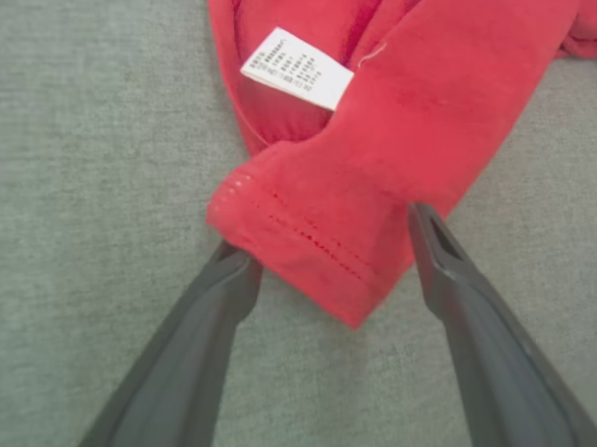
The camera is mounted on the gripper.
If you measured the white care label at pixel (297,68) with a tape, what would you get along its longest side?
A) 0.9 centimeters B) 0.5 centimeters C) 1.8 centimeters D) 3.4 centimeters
D

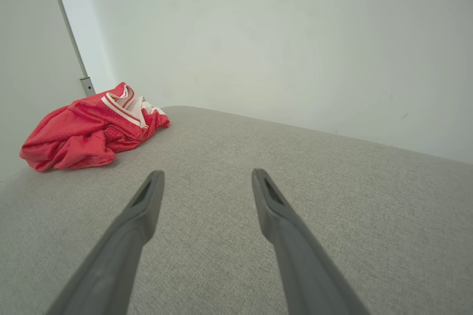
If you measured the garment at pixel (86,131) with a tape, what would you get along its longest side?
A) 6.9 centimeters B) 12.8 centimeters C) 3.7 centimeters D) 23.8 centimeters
D

